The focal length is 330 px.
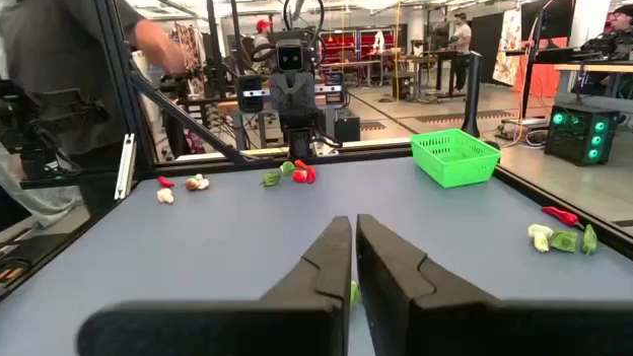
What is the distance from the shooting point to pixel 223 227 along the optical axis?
19.11 inches

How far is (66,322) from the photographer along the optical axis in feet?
1.045

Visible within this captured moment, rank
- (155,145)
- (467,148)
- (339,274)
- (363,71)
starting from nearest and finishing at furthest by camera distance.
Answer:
(339,274)
(467,148)
(155,145)
(363,71)

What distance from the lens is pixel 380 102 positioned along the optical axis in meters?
4.321

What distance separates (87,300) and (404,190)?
47.4cm

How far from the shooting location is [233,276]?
37.3 centimetres

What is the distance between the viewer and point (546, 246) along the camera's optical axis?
383 millimetres

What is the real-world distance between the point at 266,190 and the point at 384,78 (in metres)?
4.064

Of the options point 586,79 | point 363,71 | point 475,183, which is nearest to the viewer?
point 475,183

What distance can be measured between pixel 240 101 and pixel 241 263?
290 millimetres

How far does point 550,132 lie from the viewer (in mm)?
3372

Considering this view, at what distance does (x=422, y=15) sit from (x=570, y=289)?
4.426 metres

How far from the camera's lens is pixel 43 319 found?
323 millimetres

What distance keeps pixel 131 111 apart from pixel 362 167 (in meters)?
0.500

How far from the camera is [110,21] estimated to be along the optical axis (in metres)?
0.621

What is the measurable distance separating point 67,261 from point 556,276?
0.578 metres

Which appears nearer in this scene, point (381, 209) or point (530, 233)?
point (530, 233)

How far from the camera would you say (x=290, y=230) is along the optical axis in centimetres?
46.5

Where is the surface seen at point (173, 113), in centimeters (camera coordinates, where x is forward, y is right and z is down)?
(71.5, -31.2, -14.2)

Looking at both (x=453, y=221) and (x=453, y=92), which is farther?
(x=453, y=92)

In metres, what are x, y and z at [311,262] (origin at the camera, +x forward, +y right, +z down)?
(0.072, -0.001, 0.018)

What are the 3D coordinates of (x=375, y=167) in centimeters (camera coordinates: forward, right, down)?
(70.6, 12.6, -2.2)

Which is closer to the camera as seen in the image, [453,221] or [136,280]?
[136,280]
